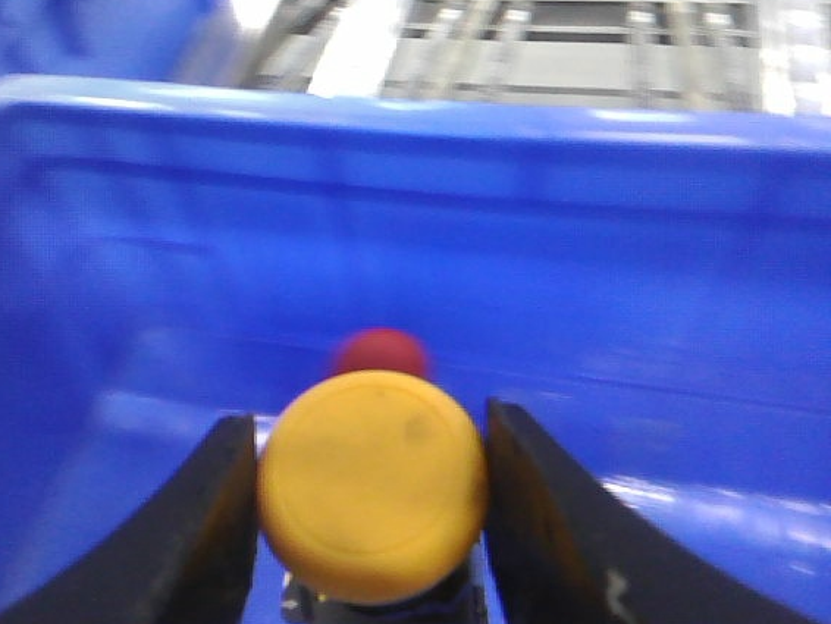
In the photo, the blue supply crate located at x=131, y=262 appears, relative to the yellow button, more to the left.
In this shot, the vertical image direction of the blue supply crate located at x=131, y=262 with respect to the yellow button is up.
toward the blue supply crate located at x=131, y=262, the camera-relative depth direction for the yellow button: farther
